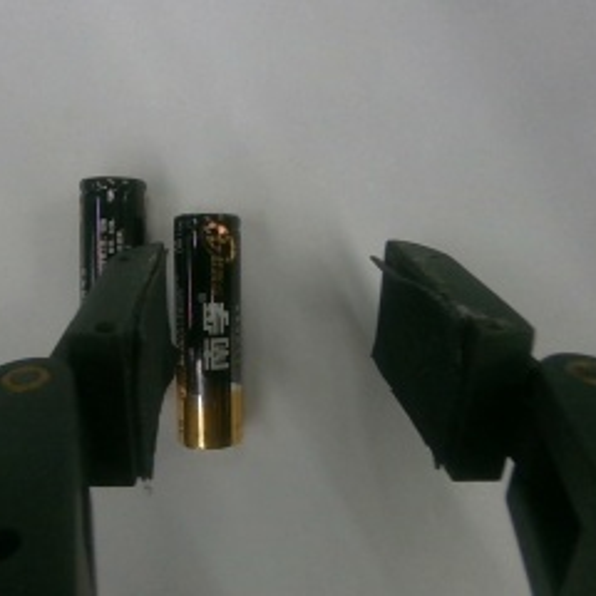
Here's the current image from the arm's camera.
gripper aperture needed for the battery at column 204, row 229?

I'd say 1.3 cm.

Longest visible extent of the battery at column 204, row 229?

I'd put the battery at column 204, row 229 at 4.8 cm.

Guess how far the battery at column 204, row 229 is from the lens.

10.9 cm or so.

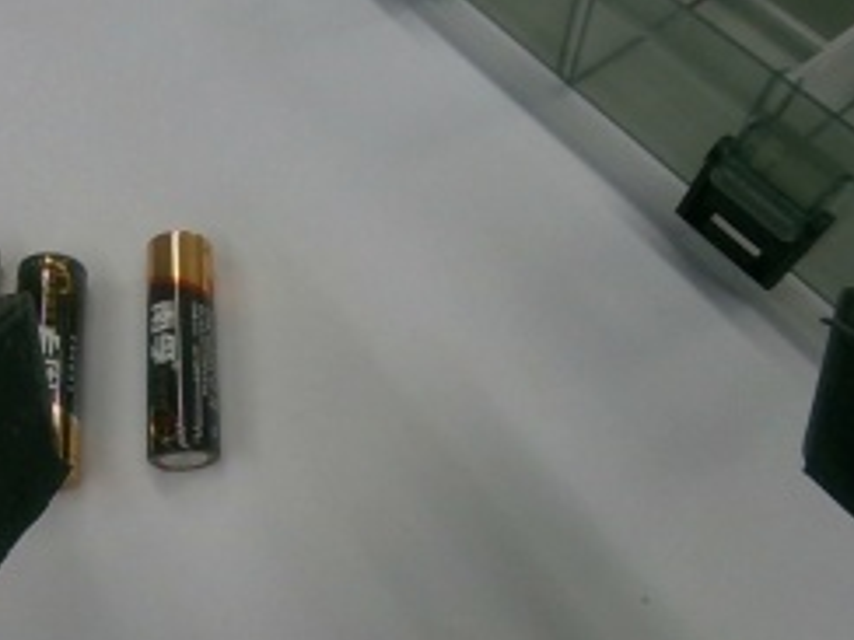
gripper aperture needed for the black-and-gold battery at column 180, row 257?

I'd say 1.3 cm.

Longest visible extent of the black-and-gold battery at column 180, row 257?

I'd put the black-and-gold battery at column 180, row 257 at 5.0 cm.

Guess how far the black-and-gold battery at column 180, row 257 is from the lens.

15.9 cm or so.

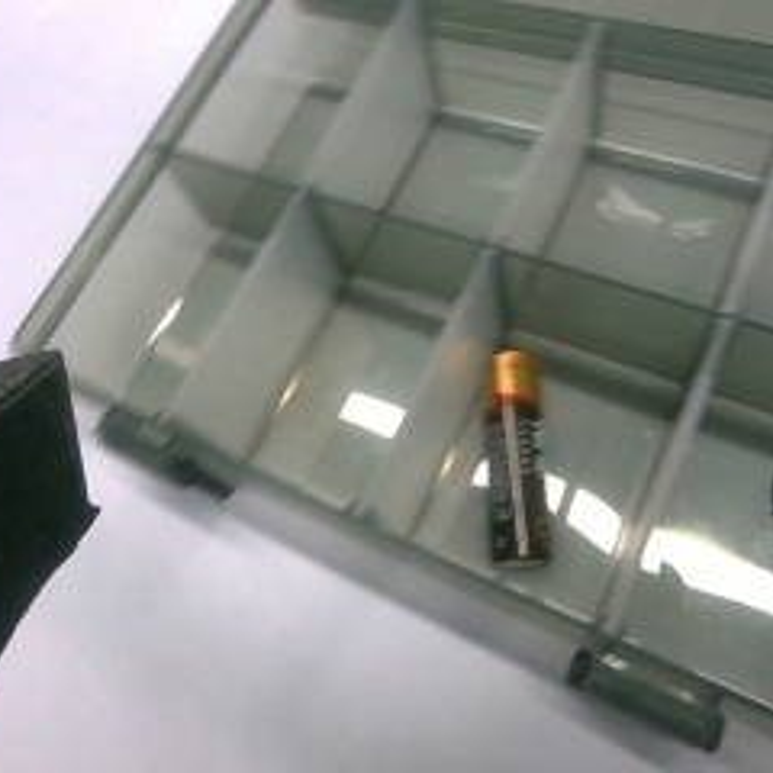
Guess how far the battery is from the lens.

15.9 cm or so.

